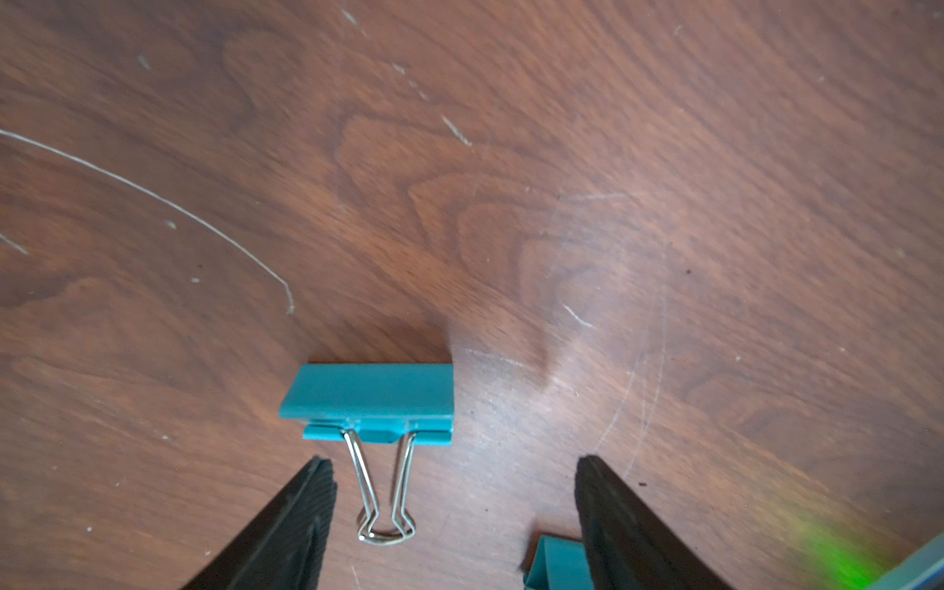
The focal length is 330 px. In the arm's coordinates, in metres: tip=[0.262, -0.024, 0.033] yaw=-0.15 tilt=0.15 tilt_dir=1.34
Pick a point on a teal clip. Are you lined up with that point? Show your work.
Teal clip: pixel (372, 398)
Where the gripper would land: (459, 417)
Gap right in the picture ≈ -0.026 m
Gap up in the picture ≈ 0.017 m
Picture right, in the arm's axes = (cos(yaw), sin(yaw)) = (cos(-0.15), sin(-0.15)) = (0.989, -0.149)
Picture up, in the arm's axes = (-sin(yaw), cos(yaw)) = (0.149, 0.989)
Move = gap right × picture right + gap up × picture up = -0.026 × (0.989, -0.149) + 0.017 × (0.149, 0.989) = (-0.023, 0.021) m
Goal = tip + move = (0.262, -0.024) + (-0.023, 0.021) = (0.239, -0.003) m
Length of the move = √((-0.023)² + 0.021²) = 0.031 m
Lined up (within 0.02 m)? 0.031 ≥ 0.02, so no
